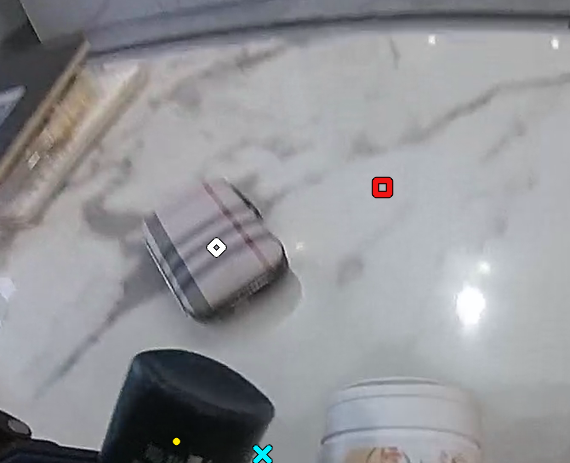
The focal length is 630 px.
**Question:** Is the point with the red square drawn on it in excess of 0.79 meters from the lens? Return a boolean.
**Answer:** False

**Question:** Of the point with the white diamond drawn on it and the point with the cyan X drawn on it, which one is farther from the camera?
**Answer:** The point with the white diamond drawn on it is the farther one.

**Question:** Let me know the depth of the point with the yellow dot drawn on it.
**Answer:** About 0.156 meters from the camera.

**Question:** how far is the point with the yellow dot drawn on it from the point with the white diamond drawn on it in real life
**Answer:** Somewhere around 0.197 meters.

